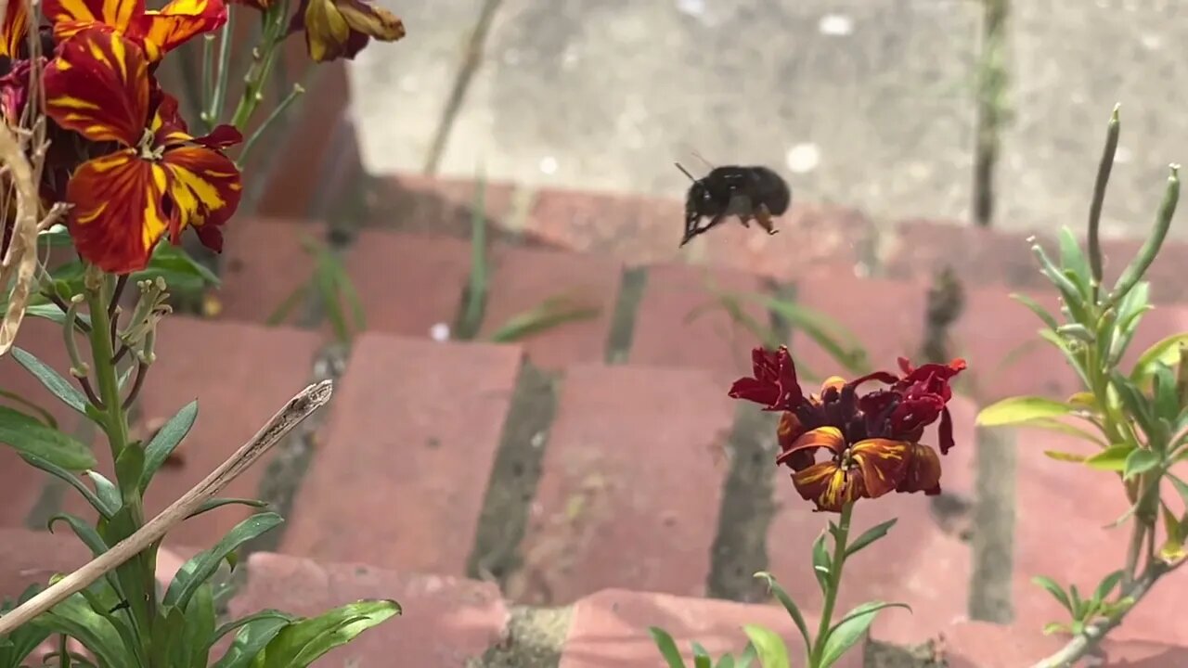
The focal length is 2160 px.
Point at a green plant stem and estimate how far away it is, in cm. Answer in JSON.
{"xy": [832, 584], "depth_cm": 48.4}
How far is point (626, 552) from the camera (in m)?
0.607
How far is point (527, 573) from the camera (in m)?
0.608
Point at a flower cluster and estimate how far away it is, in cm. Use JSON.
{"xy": [856, 428], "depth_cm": 45.6}
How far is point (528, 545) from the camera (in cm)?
61.3
